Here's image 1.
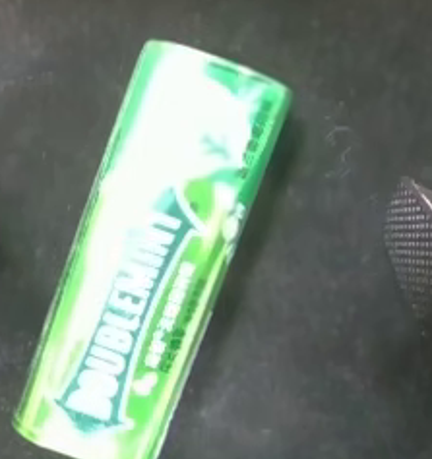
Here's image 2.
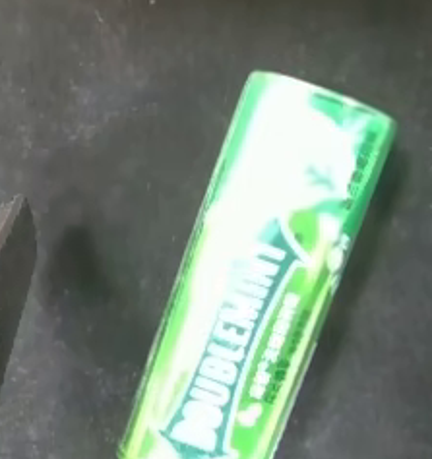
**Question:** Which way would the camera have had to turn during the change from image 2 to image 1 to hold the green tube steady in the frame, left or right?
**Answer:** Left

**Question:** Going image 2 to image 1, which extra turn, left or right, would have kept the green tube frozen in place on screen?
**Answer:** Left

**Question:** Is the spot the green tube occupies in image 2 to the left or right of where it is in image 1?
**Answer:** Right

